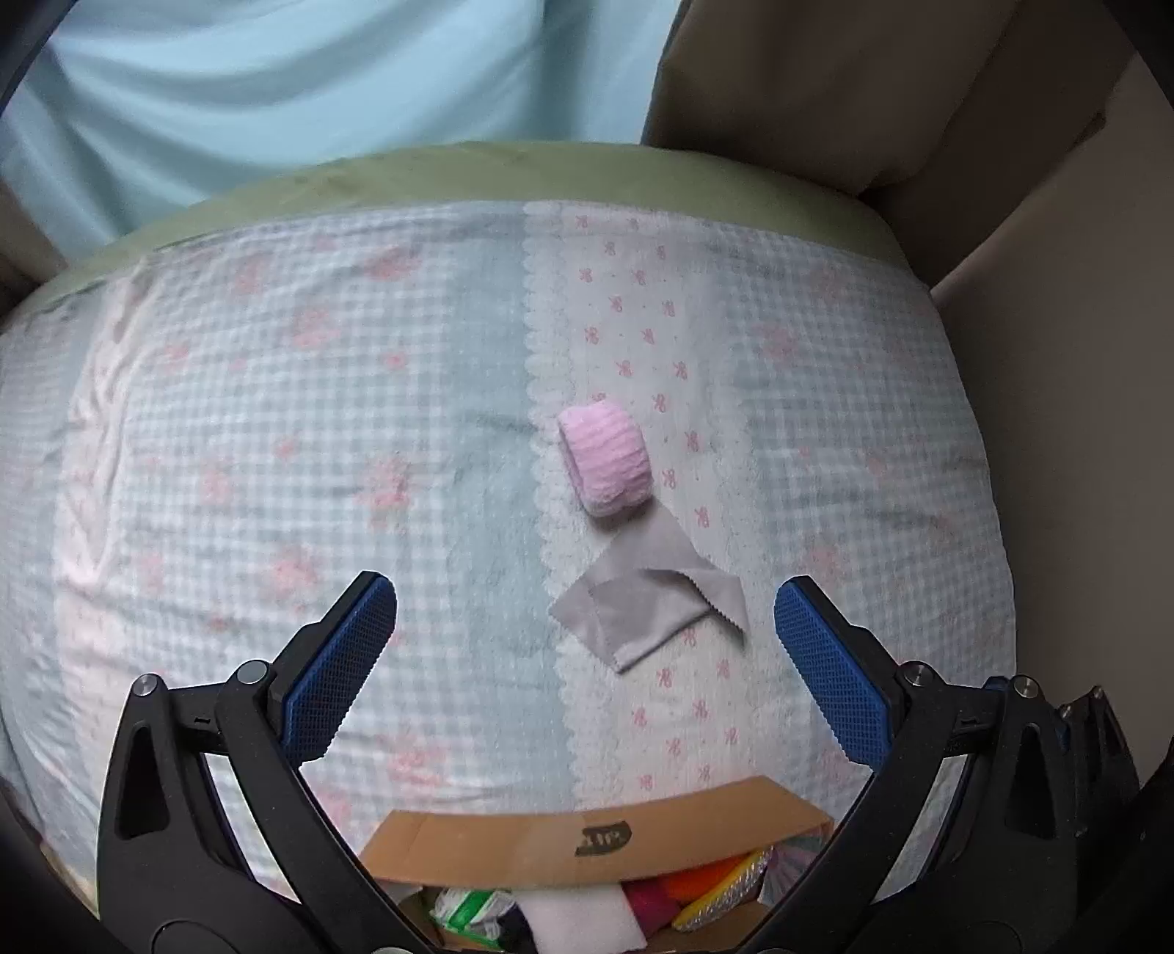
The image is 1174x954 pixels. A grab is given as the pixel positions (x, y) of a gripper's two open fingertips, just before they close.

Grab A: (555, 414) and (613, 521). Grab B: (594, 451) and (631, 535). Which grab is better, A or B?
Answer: A

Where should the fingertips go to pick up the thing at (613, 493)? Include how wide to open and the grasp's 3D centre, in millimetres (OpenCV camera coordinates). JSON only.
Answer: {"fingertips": [[556, 474], [649, 445]], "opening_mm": 73, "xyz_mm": [12, 7, 333]}

